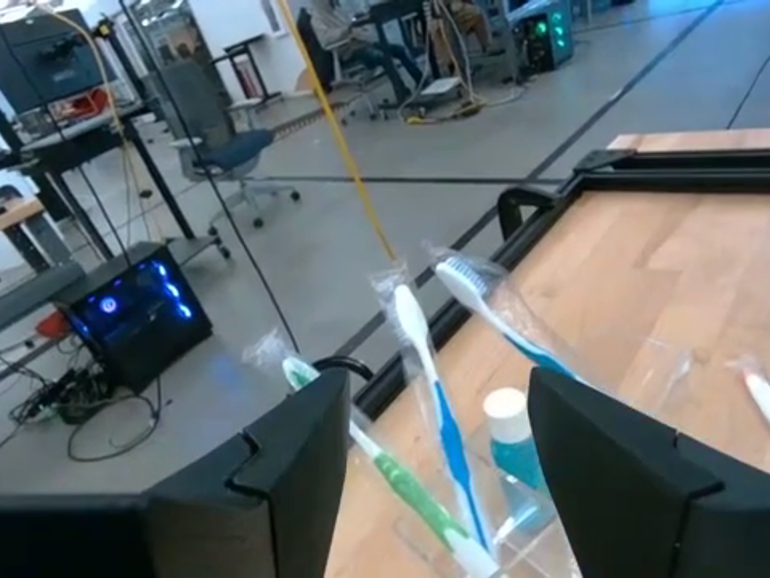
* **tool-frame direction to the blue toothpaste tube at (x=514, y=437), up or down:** down
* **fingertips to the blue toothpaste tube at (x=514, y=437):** 17.6 centimetres
